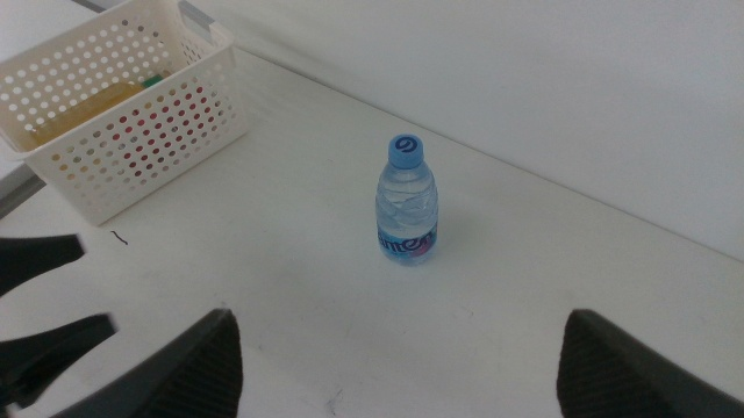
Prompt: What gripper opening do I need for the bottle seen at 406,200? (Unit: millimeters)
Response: about 60 mm

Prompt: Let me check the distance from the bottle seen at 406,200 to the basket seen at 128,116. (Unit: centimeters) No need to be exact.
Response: about 32 cm

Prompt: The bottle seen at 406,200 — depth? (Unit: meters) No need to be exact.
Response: about 0.50 m

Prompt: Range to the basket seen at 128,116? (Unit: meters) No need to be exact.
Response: about 0.57 m

